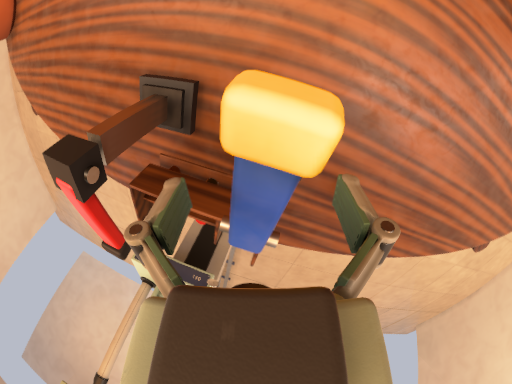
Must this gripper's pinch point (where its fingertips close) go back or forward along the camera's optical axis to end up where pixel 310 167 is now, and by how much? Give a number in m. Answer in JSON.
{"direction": "back", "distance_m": 0.032}

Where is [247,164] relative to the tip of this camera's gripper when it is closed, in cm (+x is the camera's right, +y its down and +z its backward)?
(-0.8, -1.5, 1.0)

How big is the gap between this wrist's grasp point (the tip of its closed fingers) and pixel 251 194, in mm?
16

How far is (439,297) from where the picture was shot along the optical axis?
2036 mm

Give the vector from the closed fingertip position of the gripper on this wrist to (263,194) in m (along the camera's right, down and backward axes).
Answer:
(0.002, 0.003, -0.010)

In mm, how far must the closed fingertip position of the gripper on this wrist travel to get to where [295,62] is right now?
274

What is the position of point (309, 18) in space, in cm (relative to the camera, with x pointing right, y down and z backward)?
(8.3, -26.9, -24.8)

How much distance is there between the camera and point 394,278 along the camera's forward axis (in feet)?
6.222

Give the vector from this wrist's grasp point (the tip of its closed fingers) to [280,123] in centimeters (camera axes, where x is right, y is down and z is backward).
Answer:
(0.7, -2.8, 4.9)

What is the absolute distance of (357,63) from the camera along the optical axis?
0.274 m

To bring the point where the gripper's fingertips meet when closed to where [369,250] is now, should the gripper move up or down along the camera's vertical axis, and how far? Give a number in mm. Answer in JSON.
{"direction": "down", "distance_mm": 26}

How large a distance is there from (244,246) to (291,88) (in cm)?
19.2

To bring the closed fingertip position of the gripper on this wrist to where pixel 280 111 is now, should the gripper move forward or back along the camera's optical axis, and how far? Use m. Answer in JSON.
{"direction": "back", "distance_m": 0.052}

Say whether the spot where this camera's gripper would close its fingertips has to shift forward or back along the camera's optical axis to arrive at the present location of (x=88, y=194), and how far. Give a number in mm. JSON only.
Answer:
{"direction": "forward", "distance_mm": 74}

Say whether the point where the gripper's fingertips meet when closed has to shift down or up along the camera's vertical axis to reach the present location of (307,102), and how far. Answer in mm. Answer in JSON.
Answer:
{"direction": "up", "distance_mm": 37}

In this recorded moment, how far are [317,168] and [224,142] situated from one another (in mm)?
50

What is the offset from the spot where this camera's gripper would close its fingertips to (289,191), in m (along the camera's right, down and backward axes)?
(0.018, 0.001, -0.001)

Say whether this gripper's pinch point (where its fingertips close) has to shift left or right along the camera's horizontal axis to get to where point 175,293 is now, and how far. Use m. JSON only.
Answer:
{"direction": "left", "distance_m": 0.018}

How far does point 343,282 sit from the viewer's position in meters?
0.072
